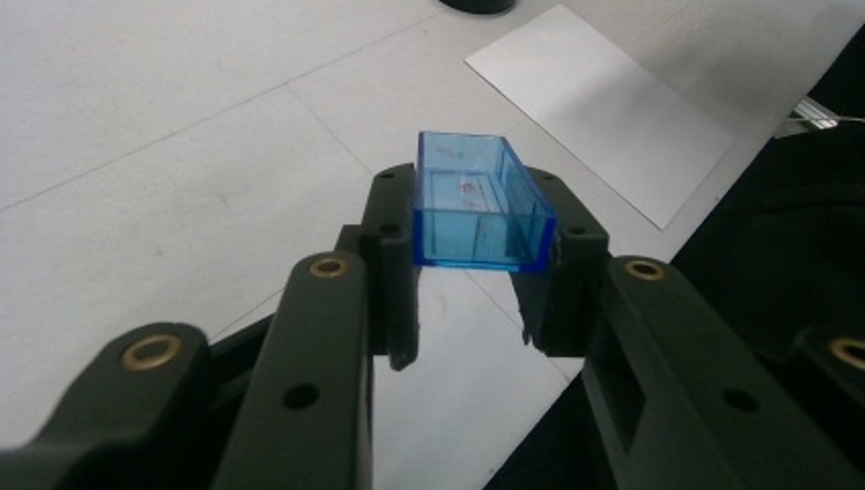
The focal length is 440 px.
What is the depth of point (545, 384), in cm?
18.3
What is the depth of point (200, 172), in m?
0.195
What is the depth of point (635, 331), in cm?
6.9
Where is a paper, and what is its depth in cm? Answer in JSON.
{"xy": [615, 115], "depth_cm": 26.9}
